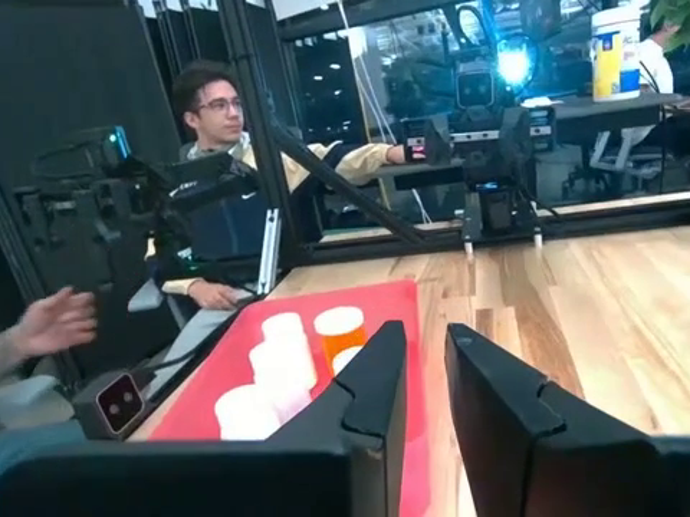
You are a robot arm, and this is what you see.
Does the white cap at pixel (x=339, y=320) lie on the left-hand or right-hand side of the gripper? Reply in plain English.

To line up with the white cap at pixel (x=339, y=320), the gripper must shift left.

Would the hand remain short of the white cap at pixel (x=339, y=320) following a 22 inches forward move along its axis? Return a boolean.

False

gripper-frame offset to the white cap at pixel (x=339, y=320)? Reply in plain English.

The fingertips will meet the white cap at pixel (x=339, y=320) after a gripper-frame move of 2.2 inches to the left, 5.8 inches down and 11.1 inches forward.

